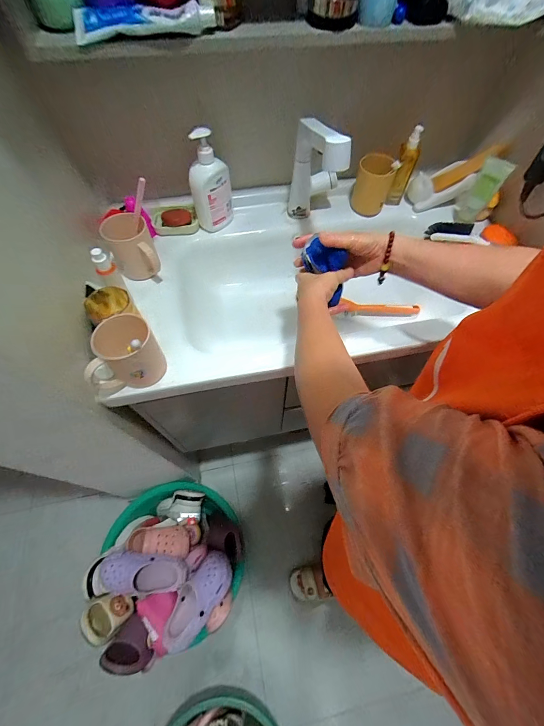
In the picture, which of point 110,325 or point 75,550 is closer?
point 110,325

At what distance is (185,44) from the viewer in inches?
16.38

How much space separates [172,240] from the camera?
0.65m

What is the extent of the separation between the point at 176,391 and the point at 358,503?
44.4cm

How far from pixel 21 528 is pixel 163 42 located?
5.310 ft

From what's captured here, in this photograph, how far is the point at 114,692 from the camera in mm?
1002

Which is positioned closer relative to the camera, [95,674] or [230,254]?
[230,254]

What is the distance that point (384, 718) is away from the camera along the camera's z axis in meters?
1.01

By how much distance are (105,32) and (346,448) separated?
1.903 ft

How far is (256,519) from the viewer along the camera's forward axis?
48.13 inches

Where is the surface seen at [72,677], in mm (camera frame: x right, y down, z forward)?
(-682, 1082, 1007)

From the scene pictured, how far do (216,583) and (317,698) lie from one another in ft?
2.20

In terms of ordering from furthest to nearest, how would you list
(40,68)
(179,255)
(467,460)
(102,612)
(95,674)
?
1. (95,674)
2. (102,612)
3. (179,255)
4. (40,68)
5. (467,460)

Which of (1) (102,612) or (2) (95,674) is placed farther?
(2) (95,674)

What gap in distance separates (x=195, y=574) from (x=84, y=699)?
25.31 inches

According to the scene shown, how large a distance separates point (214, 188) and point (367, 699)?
5.519 feet

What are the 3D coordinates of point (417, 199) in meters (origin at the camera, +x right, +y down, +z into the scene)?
(0.348, -0.386, 0.709)

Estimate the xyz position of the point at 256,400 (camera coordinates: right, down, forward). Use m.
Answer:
(-0.048, 0.121, 0.954)

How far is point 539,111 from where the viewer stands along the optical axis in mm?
564

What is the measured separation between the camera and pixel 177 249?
65.4 centimetres

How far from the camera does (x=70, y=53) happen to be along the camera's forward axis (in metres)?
0.40

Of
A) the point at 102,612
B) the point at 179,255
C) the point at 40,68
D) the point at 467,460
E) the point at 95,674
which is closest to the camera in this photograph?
the point at 467,460

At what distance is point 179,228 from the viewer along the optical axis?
67.0cm
